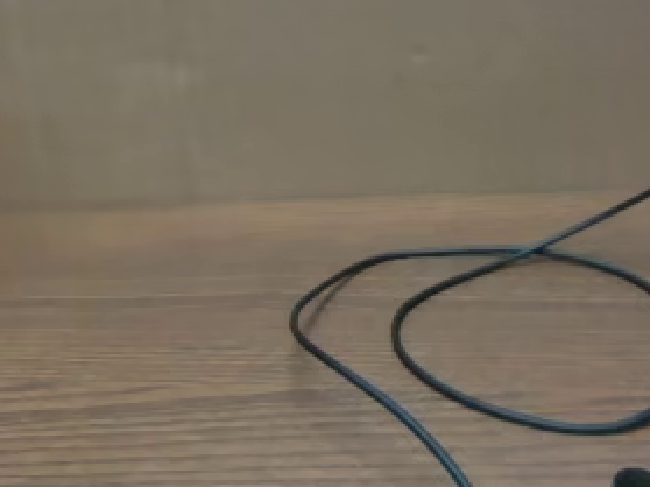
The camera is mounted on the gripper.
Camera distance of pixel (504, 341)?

Depth: 44.5 centimeters.

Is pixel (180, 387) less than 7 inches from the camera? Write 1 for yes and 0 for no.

0

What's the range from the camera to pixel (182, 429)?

Looks like 38.9 centimeters.

